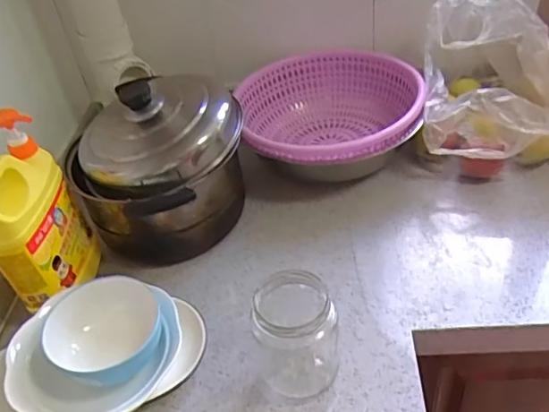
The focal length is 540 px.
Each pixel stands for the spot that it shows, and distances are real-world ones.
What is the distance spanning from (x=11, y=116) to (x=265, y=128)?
0.430m

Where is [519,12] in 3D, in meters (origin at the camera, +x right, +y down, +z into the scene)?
(0.381, -0.301, 0.846)

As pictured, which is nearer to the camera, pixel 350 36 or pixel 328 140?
pixel 328 140

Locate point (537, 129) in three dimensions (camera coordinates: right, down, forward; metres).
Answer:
(0.369, -0.107, 0.762)

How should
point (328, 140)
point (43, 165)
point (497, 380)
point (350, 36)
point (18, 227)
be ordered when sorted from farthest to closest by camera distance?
point (350, 36), point (328, 140), point (497, 380), point (43, 165), point (18, 227)

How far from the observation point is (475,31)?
0.850 meters

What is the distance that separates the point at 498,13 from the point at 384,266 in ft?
1.464

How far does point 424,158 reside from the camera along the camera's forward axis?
86.3 cm

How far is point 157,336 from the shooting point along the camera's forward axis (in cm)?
62.3

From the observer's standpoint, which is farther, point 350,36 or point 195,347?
point 350,36

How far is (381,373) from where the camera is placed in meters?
0.614

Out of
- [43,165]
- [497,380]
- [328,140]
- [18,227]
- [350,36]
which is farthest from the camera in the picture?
[350,36]

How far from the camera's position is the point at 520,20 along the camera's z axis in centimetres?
83.9

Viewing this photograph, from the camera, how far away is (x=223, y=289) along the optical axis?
722 mm

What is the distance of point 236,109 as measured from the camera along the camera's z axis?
0.769 meters

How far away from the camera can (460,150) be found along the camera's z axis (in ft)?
2.643

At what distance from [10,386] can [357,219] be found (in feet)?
1.611

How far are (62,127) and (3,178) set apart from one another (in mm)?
367

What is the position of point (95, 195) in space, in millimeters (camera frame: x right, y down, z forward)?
(-232, -13, 704)

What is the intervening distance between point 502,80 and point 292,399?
69.7cm

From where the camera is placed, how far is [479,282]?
692mm

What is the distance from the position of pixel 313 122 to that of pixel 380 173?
18.8 centimetres

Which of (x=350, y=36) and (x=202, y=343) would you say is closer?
(x=202, y=343)
